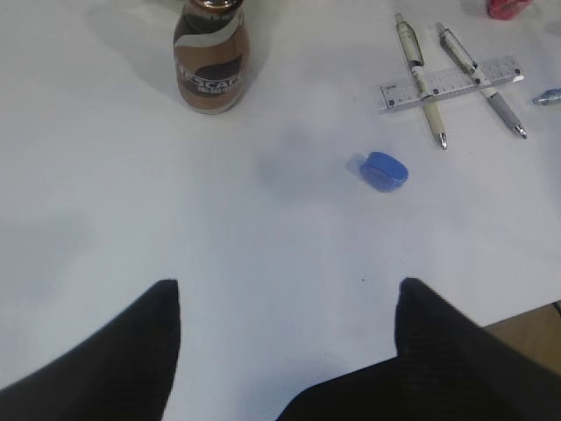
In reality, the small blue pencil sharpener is 3.7 cm wide.
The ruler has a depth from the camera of 44.1 cm.
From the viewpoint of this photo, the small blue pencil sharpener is 37.6 cm away.
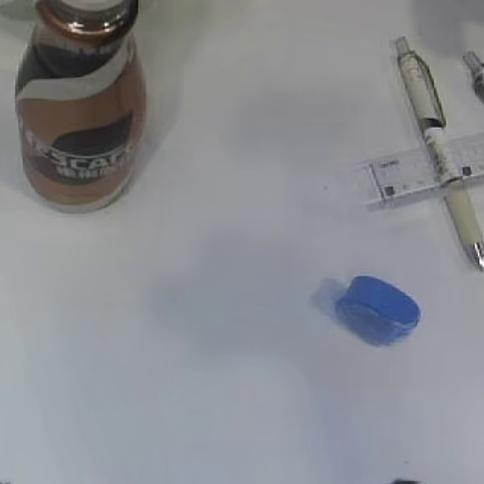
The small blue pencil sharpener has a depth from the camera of 37.5 cm.
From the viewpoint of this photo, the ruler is 42.8 cm away.
